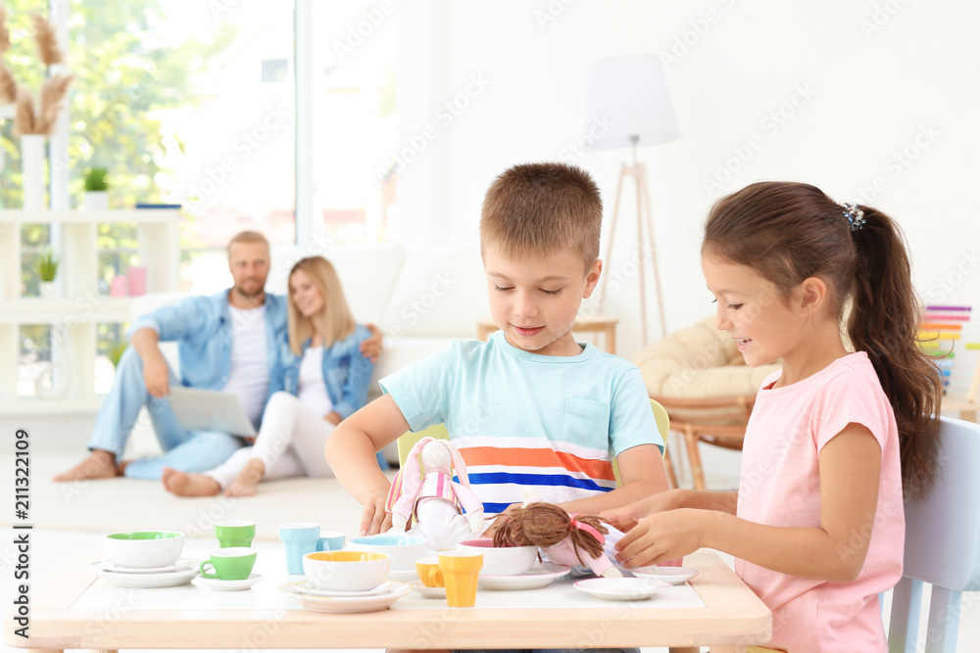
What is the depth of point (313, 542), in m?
2.081
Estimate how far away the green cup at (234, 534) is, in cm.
214.8
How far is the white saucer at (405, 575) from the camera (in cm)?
204.3
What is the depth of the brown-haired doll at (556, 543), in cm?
204.4
